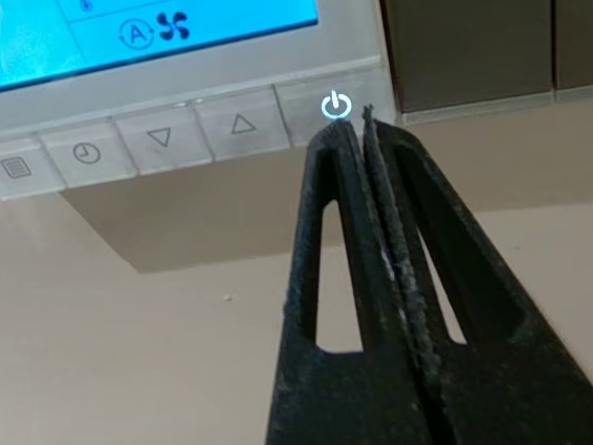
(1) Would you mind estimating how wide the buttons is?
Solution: 16 millimetres
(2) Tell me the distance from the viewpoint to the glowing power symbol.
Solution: 128 millimetres
